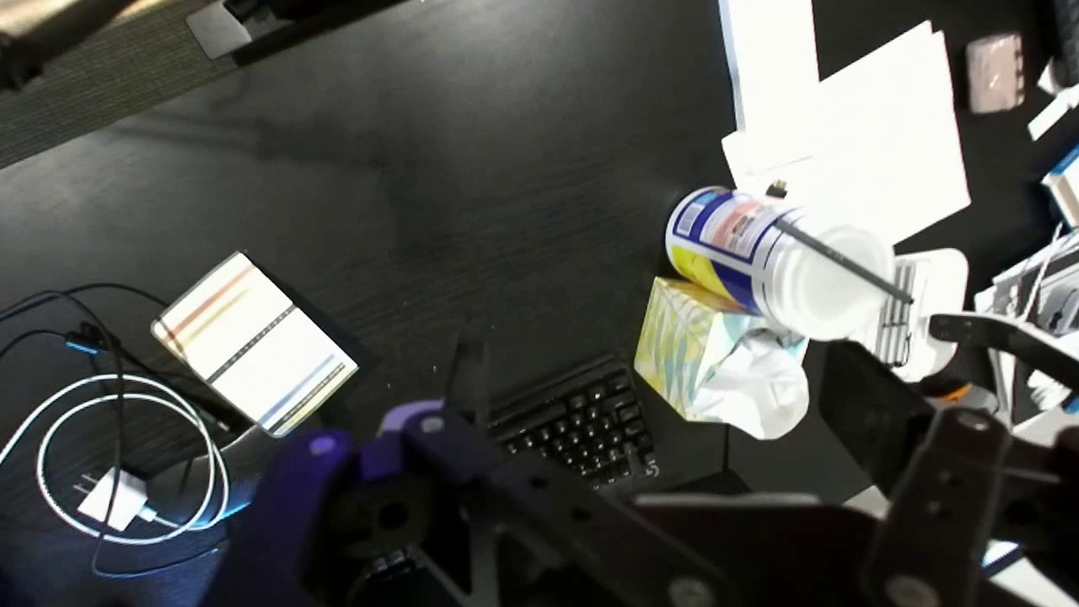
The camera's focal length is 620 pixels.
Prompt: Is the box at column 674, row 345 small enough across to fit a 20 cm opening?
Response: yes

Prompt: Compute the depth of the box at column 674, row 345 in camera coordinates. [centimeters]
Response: 63

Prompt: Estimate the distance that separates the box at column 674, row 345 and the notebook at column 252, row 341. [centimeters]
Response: 40

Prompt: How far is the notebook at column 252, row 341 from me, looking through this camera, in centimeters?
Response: 56

